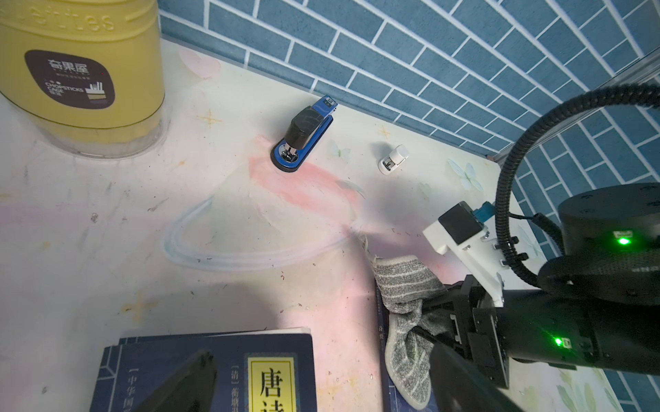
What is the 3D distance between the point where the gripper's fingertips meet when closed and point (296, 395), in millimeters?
67

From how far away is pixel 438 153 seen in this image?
52.6 cm

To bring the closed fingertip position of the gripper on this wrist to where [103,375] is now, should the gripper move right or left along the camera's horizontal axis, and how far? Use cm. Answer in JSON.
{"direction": "left", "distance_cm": 12.9}

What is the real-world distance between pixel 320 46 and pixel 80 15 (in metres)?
0.323

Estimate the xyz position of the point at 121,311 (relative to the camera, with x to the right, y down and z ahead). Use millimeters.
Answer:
(-160, 68, 183)

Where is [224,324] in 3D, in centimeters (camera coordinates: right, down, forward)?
(-8.8, 8.8, 20.8)

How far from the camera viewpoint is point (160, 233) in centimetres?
21.6

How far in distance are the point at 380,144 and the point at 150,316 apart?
0.406 meters

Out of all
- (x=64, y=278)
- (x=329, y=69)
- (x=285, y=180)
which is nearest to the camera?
(x=64, y=278)

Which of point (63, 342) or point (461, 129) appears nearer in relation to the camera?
point (63, 342)

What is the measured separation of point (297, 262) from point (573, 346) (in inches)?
9.15

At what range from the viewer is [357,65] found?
1.353 feet

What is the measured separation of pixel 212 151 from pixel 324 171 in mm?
150

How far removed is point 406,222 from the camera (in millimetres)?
380

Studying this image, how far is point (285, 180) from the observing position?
0.999 ft

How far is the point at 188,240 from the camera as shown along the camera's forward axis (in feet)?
0.734

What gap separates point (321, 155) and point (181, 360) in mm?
286

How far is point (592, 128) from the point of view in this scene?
552 millimetres

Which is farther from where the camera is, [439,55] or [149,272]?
[439,55]

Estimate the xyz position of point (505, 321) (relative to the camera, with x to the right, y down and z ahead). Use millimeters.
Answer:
(153, 80, 193)

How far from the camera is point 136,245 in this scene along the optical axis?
0.205 metres

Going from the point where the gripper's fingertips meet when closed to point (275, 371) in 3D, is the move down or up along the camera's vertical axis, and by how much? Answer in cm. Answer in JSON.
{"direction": "down", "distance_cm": 3.7}

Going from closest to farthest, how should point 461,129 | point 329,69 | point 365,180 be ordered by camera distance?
point 365,180 < point 329,69 < point 461,129

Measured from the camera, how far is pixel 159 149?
0.812ft

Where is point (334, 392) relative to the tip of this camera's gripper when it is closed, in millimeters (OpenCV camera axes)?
(12, 109, 134)

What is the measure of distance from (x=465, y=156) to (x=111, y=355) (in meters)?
0.703

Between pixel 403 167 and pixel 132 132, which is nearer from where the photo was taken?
pixel 132 132
